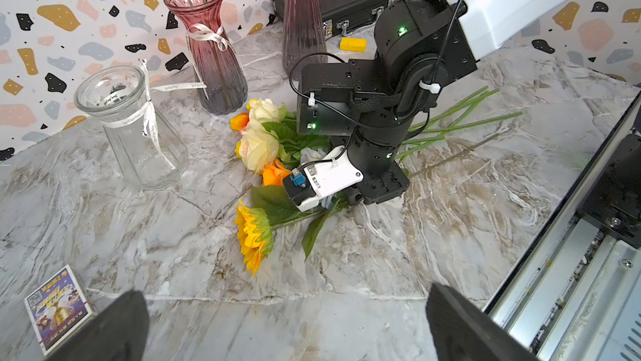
fingertip distance (the orange bloom at [272, 173])	34.7 cm
